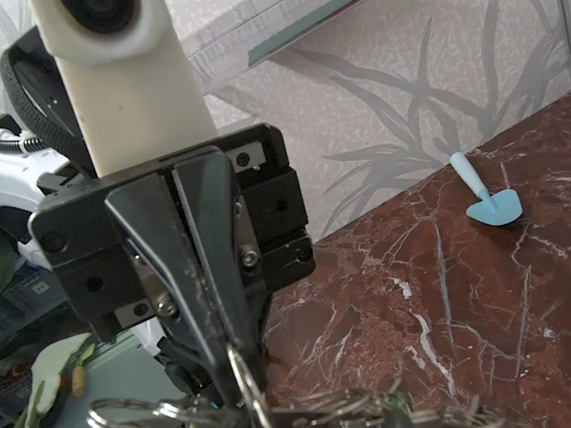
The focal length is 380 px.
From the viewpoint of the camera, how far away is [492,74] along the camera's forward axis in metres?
0.703

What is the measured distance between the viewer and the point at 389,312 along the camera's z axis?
517mm

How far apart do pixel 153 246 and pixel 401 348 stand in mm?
421

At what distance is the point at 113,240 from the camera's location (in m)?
0.148

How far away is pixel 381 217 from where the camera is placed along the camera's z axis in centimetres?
69.2

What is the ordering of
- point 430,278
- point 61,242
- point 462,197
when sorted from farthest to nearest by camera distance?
point 462,197, point 430,278, point 61,242

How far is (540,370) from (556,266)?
5.10 inches

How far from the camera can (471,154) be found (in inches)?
26.61

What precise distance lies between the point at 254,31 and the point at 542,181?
1.548 feet

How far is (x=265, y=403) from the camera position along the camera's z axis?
0.307ft

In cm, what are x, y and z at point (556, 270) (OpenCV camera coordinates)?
(31.7, 6.2, 42.4)

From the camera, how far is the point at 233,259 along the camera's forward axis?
112mm

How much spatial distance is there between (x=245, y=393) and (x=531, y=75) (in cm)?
84.1

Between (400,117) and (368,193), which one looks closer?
(400,117)

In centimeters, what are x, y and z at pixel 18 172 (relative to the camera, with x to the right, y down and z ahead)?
(-21.6, -3.2, 32.6)

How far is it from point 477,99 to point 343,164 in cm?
29.0

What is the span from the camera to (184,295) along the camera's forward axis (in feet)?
0.344

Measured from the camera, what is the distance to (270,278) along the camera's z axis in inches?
6.90

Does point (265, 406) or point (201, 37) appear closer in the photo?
point (265, 406)

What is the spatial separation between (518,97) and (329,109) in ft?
1.251

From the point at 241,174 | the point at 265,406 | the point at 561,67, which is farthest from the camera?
the point at 561,67

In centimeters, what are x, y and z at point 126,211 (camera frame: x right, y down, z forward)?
(-5.2, -0.1, 12.9)

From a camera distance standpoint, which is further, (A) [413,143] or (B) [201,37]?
(A) [413,143]
